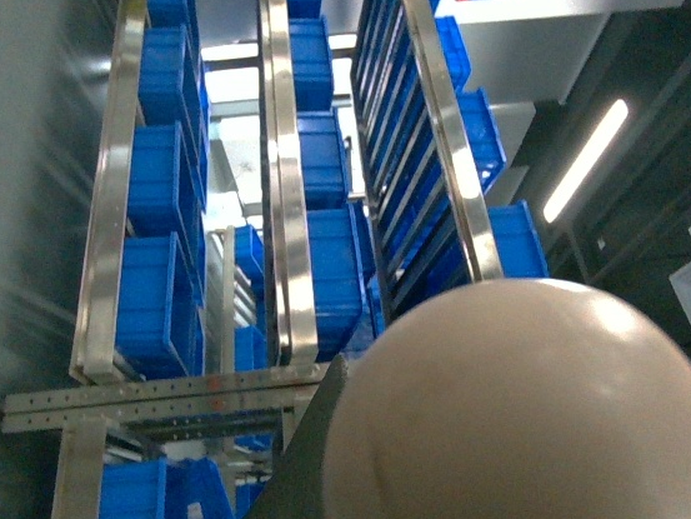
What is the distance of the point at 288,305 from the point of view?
139.9 centimetres

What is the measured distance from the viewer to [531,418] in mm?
72

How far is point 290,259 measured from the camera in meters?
1.451

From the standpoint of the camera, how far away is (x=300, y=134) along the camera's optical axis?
1.710 m

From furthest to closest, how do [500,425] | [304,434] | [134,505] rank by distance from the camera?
[134,505]
[304,434]
[500,425]

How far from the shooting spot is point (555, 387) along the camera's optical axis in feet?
0.243

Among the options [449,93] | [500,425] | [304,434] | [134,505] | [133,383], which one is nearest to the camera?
[500,425]

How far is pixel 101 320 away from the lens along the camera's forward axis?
1372 mm

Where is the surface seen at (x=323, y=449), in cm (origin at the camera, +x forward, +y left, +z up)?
(9.1, 0.4, -3.5)

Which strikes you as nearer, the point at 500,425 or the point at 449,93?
the point at 500,425

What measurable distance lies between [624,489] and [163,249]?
156.0 centimetres

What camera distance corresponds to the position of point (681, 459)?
0.069 metres

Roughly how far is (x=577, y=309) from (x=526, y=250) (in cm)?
151.6

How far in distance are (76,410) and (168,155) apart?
832 mm

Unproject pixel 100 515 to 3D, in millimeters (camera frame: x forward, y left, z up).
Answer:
(1186, 586, -615)

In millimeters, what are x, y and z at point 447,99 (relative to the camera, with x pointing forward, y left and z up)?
(1701, -349, 547)

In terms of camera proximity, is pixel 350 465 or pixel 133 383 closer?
pixel 350 465

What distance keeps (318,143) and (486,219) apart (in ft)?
2.021

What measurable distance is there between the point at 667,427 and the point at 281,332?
1323 mm

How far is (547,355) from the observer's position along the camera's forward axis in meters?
0.077

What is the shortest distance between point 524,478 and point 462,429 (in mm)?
10

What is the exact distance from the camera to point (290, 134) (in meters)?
1.661
